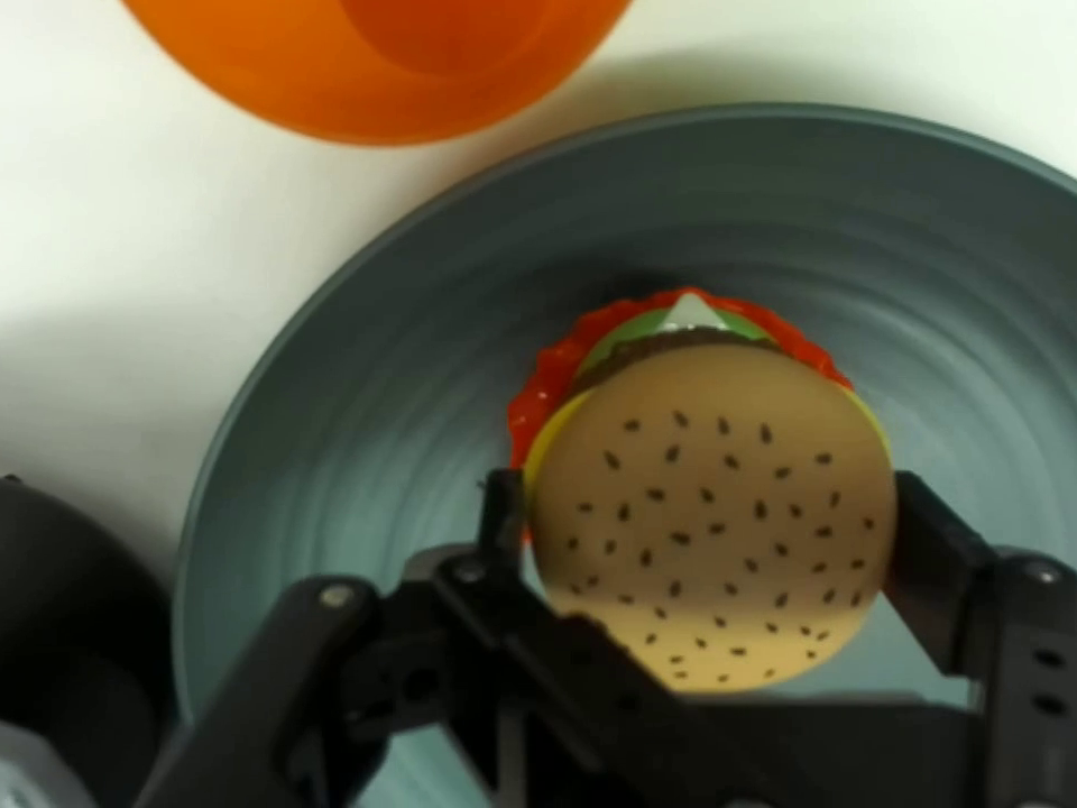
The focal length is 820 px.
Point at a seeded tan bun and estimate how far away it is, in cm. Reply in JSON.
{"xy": [711, 517], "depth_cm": 13.6}
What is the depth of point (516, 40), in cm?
17.7
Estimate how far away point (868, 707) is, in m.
0.096
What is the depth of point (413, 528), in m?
0.208
